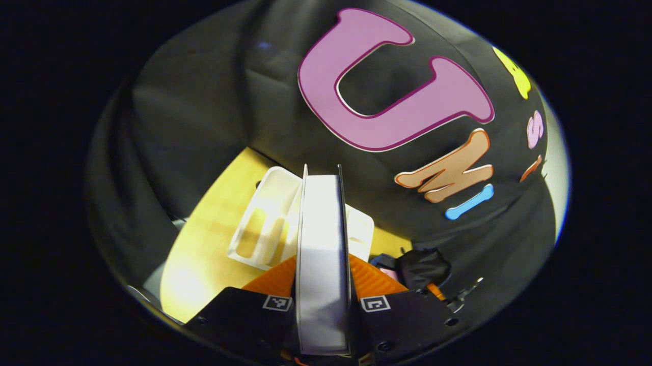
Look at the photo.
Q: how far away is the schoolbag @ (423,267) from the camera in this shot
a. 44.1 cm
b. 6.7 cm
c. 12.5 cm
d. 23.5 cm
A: a. 44.1 cm
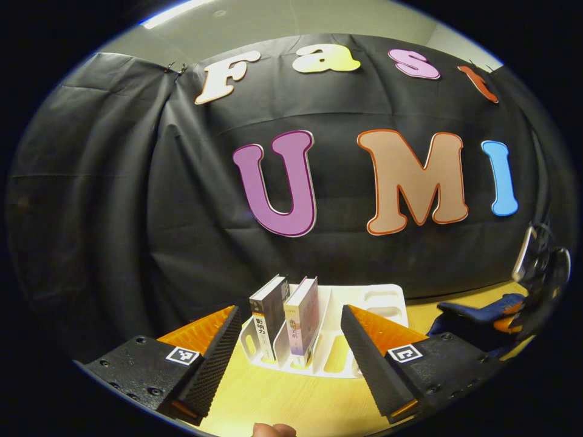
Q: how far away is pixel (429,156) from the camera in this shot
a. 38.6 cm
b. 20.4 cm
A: a. 38.6 cm
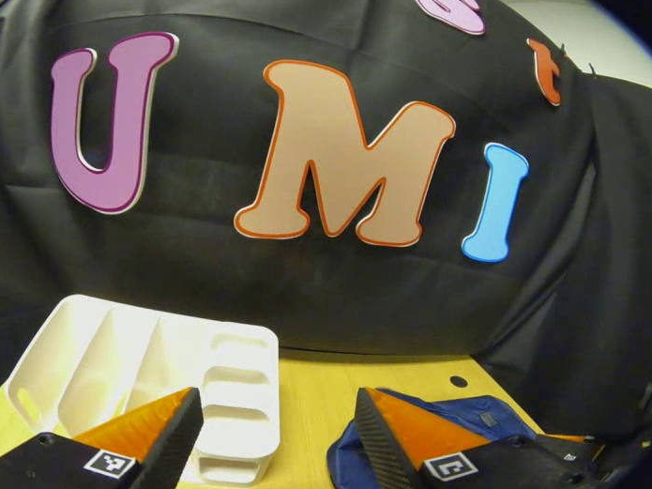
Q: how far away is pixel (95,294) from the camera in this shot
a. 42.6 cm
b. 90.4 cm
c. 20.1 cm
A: a. 42.6 cm
